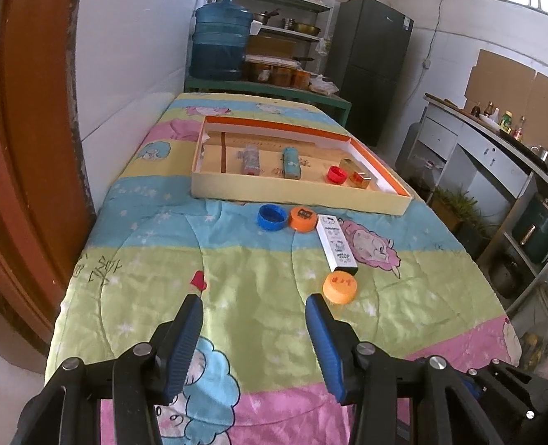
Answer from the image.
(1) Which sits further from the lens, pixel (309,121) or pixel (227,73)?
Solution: Pixel (227,73)
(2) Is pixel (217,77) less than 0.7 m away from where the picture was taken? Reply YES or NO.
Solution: NO
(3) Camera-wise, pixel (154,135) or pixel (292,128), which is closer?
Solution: Pixel (154,135)
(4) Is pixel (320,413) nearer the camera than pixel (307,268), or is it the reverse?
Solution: Pixel (320,413)
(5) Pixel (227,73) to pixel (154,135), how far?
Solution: 0.784 m
